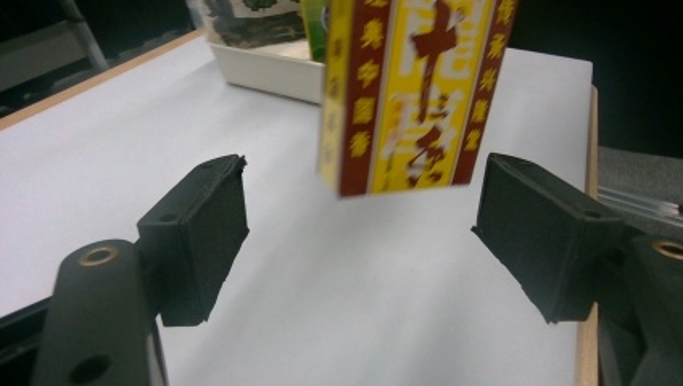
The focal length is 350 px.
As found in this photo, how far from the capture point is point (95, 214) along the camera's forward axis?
259 mm

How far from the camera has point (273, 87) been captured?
362 mm

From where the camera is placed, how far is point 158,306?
7.7 cm

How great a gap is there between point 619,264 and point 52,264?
294 mm

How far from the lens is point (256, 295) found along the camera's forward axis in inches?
8.14

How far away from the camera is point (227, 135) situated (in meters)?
0.33

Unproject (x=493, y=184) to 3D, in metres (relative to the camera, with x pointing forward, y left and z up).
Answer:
(0.101, -0.044, 0.003)

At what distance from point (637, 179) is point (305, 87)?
1595mm

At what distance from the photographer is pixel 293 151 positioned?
306mm

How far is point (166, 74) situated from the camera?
42.9cm

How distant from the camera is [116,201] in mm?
268

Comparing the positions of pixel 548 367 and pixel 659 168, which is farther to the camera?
pixel 659 168

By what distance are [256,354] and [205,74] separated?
35.5cm

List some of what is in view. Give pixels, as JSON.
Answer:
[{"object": "box", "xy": [414, 89]}]

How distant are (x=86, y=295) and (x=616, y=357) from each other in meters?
0.10

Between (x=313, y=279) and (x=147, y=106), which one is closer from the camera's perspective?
(x=313, y=279)

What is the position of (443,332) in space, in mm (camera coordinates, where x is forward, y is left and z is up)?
(188, -55, -75)

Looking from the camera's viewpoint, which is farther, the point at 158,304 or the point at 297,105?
the point at 297,105
